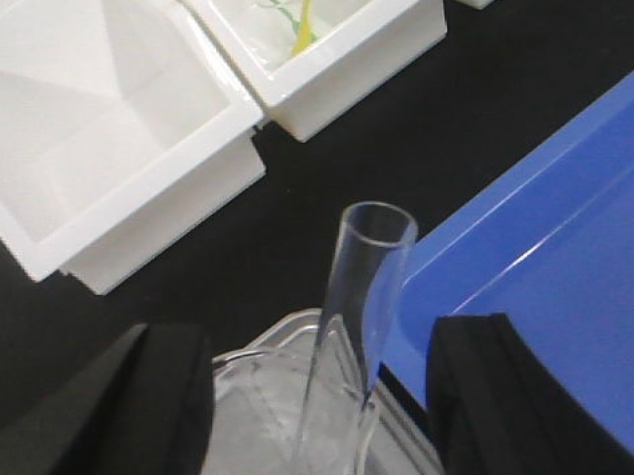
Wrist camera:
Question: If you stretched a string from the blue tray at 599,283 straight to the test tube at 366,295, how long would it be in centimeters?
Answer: Approximately 17.6 cm

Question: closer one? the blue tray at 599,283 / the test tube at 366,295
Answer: The test tube

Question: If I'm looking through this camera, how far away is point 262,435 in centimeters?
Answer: Approximately 31.0 cm

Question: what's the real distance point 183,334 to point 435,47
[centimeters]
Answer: Approximately 38.8 cm

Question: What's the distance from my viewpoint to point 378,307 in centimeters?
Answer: Approximately 16.3 cm

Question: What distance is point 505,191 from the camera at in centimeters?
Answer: Approximately 30.6 cm

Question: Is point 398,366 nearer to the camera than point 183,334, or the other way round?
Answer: Point 183,334

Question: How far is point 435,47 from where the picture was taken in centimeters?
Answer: Approximately 45.3 cm

